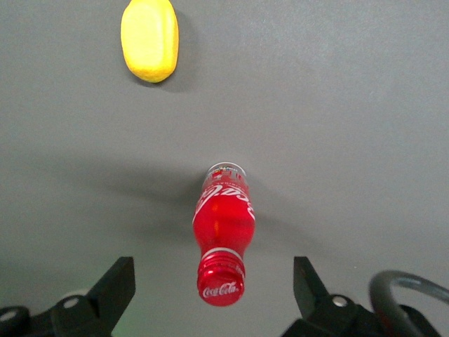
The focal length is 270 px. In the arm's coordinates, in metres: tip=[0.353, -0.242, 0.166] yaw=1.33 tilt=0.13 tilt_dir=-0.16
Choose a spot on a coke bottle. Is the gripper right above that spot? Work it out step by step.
Coke bottle: pixel (225, 220)
Where the gripper would land: (210, 261)
Error right in the image ≈ 0.009 m
Error up in the image ≈ 0.010 m
Image right, in the arm's axes = (cos(yaw), sin(yaw)) = (cos(1.33), sin(1.33)) = (0.238, 0.971)
Image up, in the arm's axes = (-sin(yaw), cos(yaw)) = (-0.971, 0.238)
Move = error right * image right + error up * image up = 0.009 * (0.238, 0.971) + 0.010 * (-0.971, 0.238) = (-0.008, 0.011) m
New position = tip + move = (0.353, -0.242) + (-0.008, 0.011) = (0.345, -0.231) m
Distance to move = sqrt((-0.008)^2 + 0.011^2) = 0.014 m
Lined up (within 0.02 m)? 0.014 < 0.02, so yes
